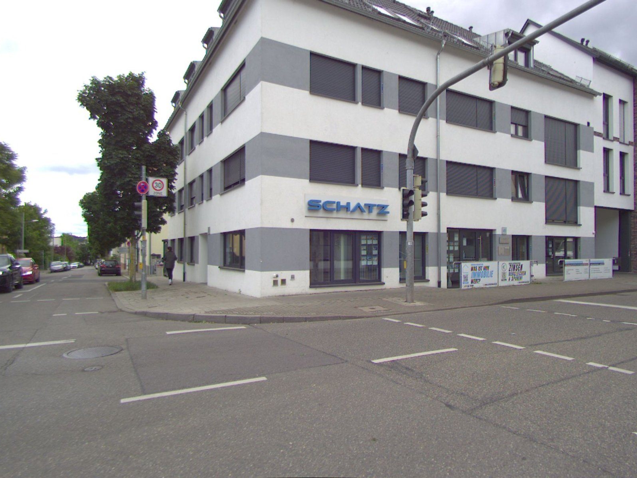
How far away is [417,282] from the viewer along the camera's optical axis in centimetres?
1450

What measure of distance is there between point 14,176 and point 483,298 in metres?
39.1

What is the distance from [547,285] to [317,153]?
31.2 feet

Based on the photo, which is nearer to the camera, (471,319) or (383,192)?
(471,319)

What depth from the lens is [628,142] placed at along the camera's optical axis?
2297cm

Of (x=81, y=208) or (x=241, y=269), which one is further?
(x=81, y=208)

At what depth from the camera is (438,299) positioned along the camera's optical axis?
10981mm

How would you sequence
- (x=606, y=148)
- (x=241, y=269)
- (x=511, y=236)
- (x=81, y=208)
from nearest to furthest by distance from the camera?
(x=241, y=269) < (x=511, y=236) < (x=606, y=148) < (x=81, y=208)

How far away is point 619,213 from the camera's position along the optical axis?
75.8 ft

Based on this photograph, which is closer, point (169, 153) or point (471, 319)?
point (471, 319)

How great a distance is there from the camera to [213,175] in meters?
15.9

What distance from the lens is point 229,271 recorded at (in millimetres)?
14161

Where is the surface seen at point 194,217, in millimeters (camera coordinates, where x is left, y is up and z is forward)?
(5962, 986, 18844)

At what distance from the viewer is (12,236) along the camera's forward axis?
5248 cm

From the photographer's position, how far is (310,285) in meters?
12.5

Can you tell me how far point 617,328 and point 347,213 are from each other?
25.7 feet

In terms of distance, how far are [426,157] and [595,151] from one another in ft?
43.9

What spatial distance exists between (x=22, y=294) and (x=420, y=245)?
14.5m

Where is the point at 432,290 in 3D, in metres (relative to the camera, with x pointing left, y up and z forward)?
(-3.60, -1.57, 12.43)

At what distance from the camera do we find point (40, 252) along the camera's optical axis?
75.0m

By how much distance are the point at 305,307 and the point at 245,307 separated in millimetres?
1385

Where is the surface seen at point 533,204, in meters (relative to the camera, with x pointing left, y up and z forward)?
(-10.00, 1.56, 18.34)

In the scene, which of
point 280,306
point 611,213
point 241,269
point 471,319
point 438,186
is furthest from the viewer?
point 611,213
